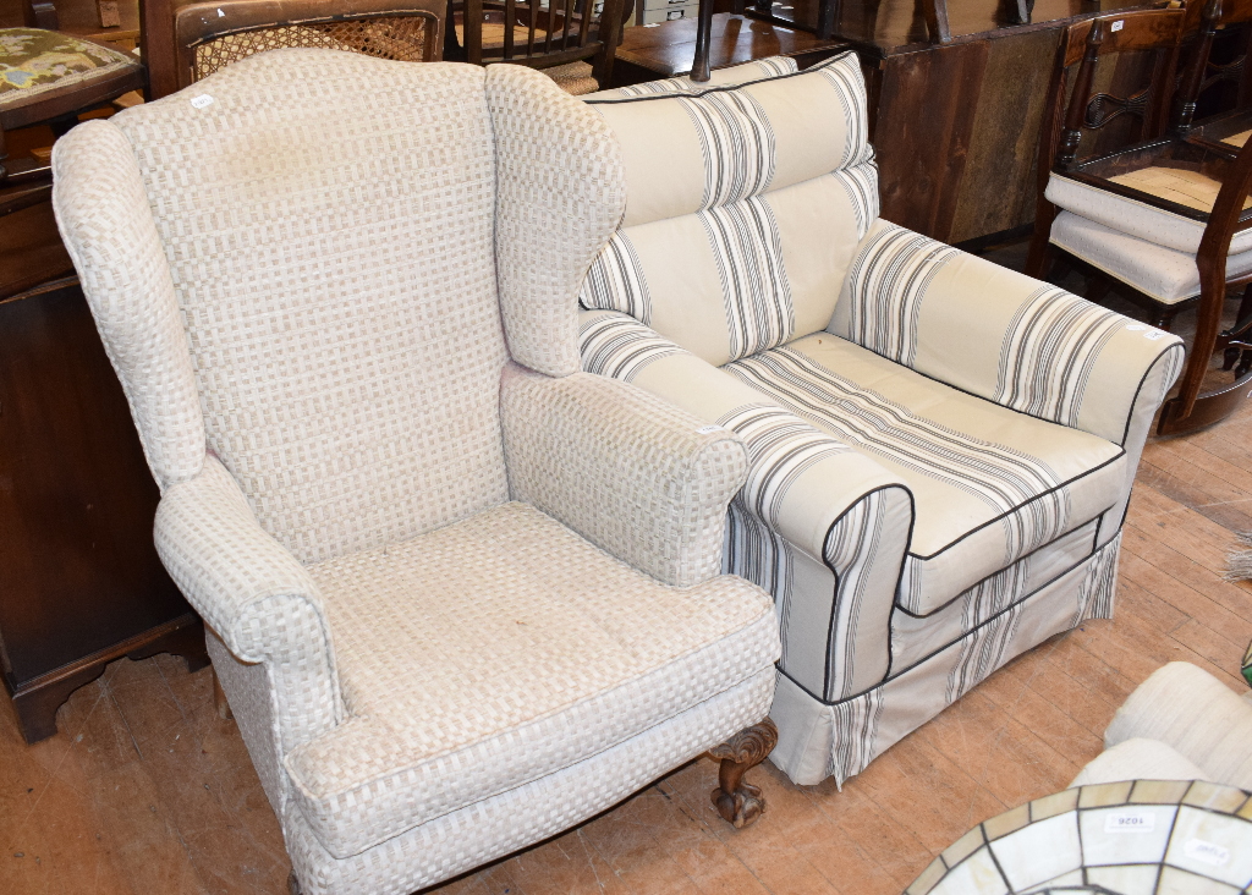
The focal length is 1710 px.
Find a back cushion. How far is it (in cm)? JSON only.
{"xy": [338, 286], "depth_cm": 208.3}
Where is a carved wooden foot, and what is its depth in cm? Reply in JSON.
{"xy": [735, 769], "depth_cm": 218.7}
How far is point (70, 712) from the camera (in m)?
2.38
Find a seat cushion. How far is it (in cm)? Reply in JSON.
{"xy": [505, 669], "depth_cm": 194.0}
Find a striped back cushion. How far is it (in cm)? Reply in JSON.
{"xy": [737, 208], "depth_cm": 249.9}
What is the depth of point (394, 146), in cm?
207.7
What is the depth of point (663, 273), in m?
2.41
